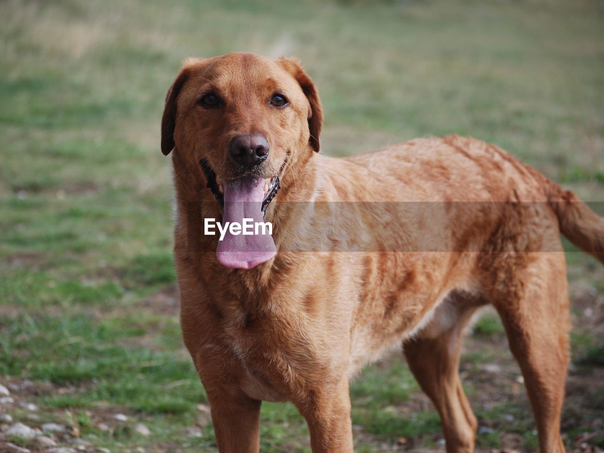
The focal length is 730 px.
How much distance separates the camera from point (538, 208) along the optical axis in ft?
13.8

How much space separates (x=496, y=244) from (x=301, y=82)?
4.91ft

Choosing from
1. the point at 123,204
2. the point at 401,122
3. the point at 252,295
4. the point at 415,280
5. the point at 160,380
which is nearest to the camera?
the point at 252,295

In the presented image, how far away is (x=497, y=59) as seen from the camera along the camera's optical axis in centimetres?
1903

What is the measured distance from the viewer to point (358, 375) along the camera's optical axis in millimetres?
5117

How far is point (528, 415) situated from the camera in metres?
4.81

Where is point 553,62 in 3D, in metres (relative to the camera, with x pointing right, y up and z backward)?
(6.58, 4.30, -19.12)

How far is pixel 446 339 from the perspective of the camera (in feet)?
14.8

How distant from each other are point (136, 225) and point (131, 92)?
17.5 feet

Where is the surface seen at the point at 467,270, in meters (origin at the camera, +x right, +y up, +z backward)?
(0.93, -0.25, -4.10)

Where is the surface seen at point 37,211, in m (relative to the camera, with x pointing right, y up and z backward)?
(-2.84, 0.16, -7.76)

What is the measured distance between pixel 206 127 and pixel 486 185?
1.81 meters

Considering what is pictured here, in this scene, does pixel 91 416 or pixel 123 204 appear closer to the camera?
pixel 91 416

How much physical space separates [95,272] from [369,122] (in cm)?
666

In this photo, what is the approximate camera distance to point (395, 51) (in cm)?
1925

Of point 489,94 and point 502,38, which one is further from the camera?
point 502,38

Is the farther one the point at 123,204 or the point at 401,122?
the point at 401,122

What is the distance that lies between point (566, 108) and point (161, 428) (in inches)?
474

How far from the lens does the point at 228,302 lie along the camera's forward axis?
124 inches

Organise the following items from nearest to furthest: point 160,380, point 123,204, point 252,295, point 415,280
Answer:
point 252,295 < point 415,280 < point 160,380 < point 123,204

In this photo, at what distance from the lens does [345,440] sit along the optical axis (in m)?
3.27

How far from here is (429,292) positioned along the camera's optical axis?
157 inches

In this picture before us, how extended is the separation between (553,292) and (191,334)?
2.13 metres
